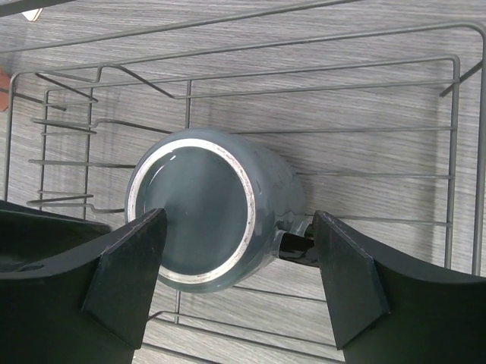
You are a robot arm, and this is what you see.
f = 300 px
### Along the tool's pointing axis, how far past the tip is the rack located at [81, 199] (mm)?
98 millimetres

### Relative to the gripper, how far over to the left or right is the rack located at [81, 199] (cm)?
16.5 centimetres left

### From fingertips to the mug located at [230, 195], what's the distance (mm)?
16 millimetres

